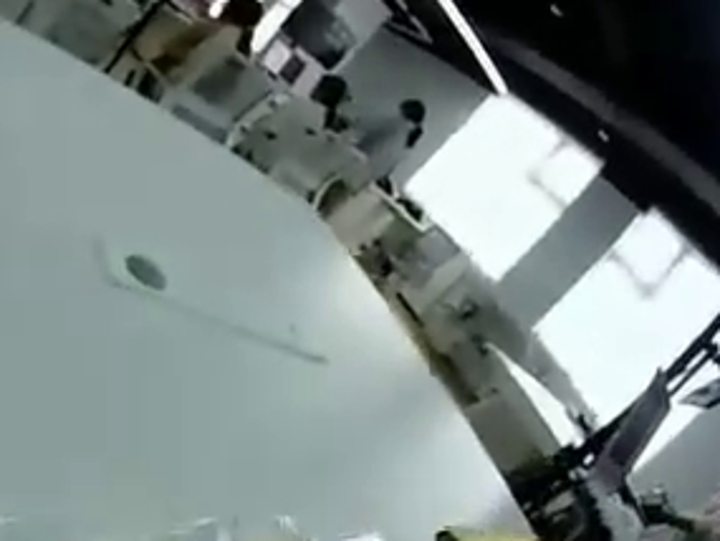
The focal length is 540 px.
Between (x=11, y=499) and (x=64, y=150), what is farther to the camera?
(x=64, y=150)

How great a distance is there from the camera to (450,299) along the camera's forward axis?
5322 mm

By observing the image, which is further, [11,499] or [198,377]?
[198,377]

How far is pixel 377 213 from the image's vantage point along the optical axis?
4825 millimetres

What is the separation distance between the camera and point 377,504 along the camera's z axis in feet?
1.484

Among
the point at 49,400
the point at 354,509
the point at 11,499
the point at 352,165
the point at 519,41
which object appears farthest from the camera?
the point at 519,41

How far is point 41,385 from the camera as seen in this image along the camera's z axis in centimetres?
24.4

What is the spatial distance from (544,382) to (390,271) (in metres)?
1.780

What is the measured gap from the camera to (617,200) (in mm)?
5015

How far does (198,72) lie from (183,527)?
235.9 cm

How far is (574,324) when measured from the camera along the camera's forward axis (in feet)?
15.928

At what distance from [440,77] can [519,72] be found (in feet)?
3.900

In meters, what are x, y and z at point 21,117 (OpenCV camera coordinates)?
(-0.338, -0.166, 0.456)

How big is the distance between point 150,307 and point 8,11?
248.3cm

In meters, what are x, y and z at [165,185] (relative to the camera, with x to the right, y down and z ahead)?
(-0.236, -0.107, 0.624)

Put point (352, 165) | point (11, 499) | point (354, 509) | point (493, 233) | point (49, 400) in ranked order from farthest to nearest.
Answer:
point (493, 233), point (352, 165), point (354, 509), point (49, 400), point (11, 499)

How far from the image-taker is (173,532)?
244 millimetres

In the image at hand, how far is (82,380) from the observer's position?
27.3 centimetres

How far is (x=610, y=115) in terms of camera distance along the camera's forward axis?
164.78 inches

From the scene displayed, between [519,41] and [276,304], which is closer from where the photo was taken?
[276,304]

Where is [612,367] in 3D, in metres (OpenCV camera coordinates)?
(2.417, 0.831, 4.553)

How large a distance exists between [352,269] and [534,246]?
4.587 metres

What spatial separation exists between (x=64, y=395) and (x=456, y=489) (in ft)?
1.740
